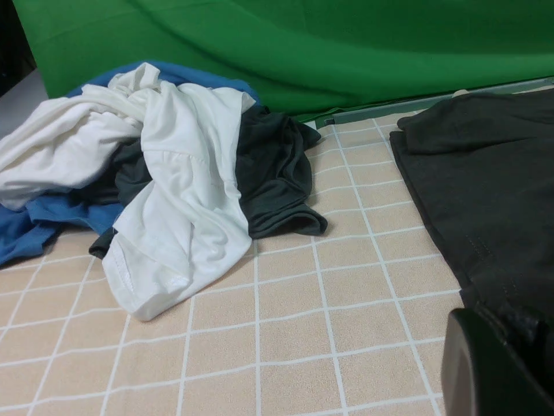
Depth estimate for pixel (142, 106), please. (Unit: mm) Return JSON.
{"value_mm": 513}
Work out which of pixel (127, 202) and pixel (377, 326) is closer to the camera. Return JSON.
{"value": "pixel (377, 326)"}
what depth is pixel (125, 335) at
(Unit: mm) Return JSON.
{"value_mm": 366}
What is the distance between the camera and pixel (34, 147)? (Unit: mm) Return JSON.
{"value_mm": 520}
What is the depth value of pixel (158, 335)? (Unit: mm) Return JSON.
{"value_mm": 360}
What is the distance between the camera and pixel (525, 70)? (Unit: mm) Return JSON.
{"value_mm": 639}
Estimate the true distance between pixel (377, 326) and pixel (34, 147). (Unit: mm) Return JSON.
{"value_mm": 380}
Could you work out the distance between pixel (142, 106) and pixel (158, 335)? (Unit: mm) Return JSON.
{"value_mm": 246}
